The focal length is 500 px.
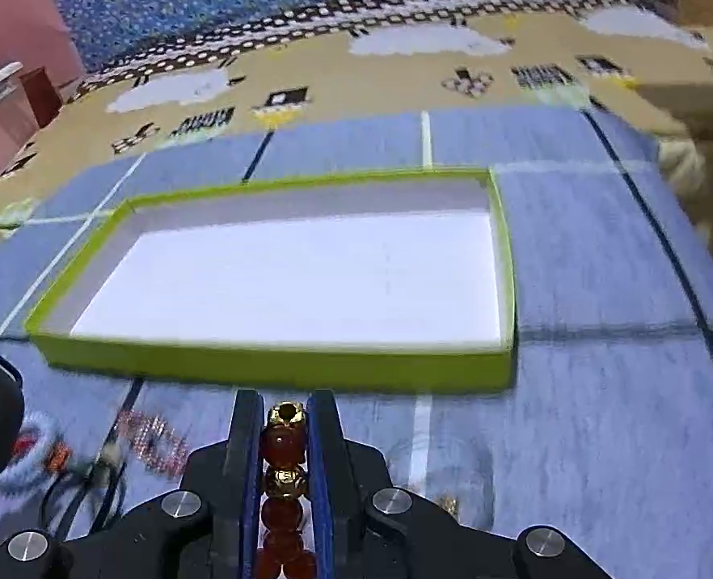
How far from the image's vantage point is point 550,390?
215 millimetres

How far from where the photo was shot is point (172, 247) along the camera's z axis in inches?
14.03

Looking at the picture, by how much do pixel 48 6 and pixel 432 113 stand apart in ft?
4.849

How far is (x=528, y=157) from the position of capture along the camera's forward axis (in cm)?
37.0

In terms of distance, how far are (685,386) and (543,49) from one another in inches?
31.15

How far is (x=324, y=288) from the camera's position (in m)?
0.293

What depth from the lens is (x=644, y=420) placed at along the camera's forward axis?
0.631ft

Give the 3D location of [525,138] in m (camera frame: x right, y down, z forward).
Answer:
(0.147, -0.125, 0.392)

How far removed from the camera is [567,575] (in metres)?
0.058

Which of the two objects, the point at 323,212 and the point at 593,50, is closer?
the point at 323,212

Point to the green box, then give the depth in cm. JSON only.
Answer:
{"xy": [284, 361], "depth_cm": 22.5}

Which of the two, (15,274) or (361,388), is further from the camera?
(15,274)

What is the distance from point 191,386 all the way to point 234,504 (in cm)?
18.7

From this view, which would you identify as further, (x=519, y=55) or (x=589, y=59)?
(x=519, y=55)

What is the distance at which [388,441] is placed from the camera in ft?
0.694

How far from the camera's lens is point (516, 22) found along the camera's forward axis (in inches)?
38.42

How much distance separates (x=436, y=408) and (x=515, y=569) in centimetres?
15.7

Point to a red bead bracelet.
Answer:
(284, 515)

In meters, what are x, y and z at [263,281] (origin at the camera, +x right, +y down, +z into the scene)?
(-0.057, -0.005, 0.306)
